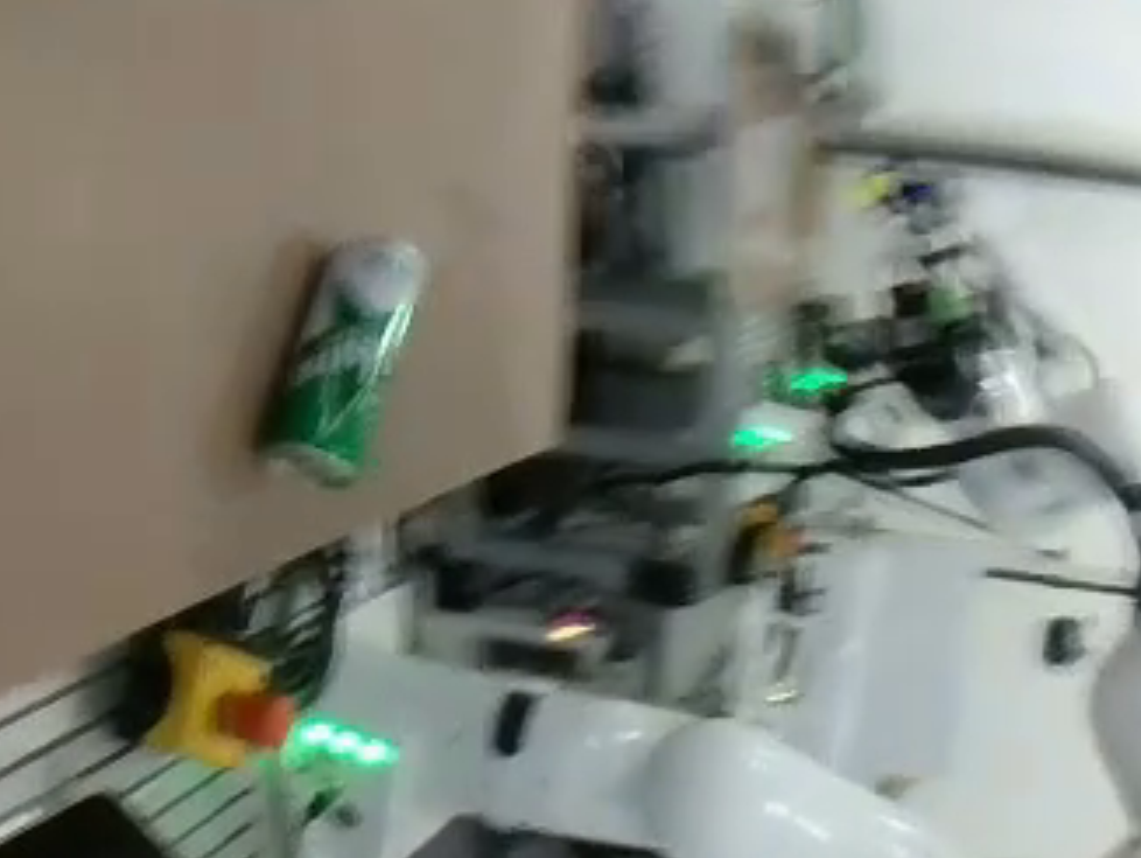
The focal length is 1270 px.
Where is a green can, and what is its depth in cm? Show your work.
Pixel: (369, 288)
Opposite edges: (309, 474), (381, 244)
Span in pixels = √((381 - 309)² + (474 - 244)²) = 241 px
Actual span ≈ 13.2 cm
Distance = focal length × actual span / span in pixels = 1270 × 13.2 / 241 = 69.6 cm
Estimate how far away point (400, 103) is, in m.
0.74
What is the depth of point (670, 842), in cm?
86.4
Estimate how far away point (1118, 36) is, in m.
3.71
